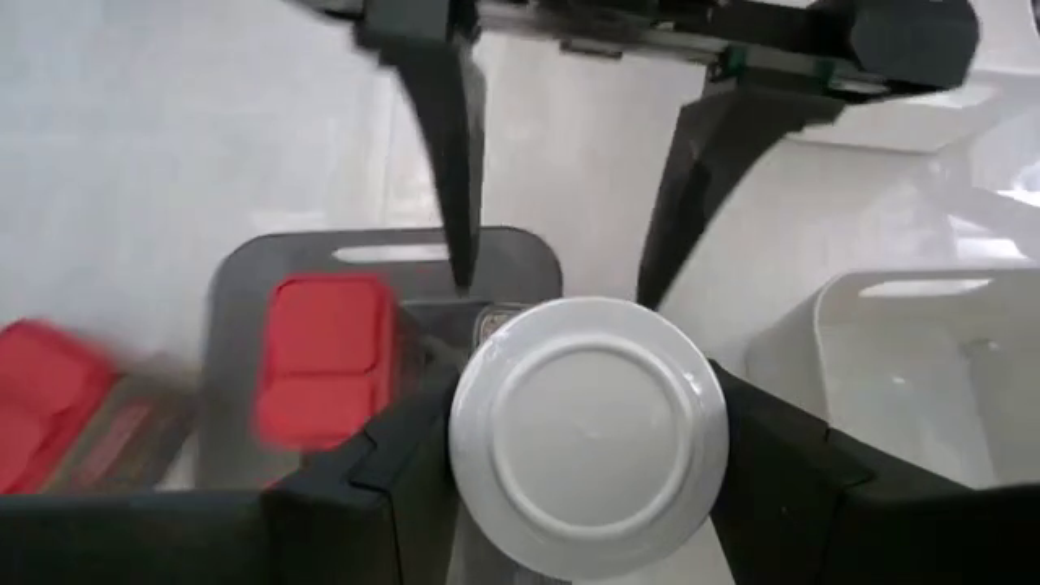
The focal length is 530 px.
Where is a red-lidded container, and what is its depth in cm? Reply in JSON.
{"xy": [342, 355], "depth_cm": 17.1}
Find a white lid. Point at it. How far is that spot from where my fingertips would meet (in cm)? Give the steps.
Where the fingertips would meet: at (573, 391), depth ≈ 11.0 cm
White lid: at (590, 433), depth ≈ 8.0 cm
Forward = object depth - fingertip depth = 8.0 - 11.0 = -3.0 cm
Right of the fingertips ≈ 0.0 cm
Down from the fingertips ≈ 0.1 cm
Distance = √(forward² + right² + down²) = √((-3.0)² + 0.0² + 0.1²) = 3.0 cm
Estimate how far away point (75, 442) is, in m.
0.177
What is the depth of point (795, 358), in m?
0.211
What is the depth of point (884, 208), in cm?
29.3
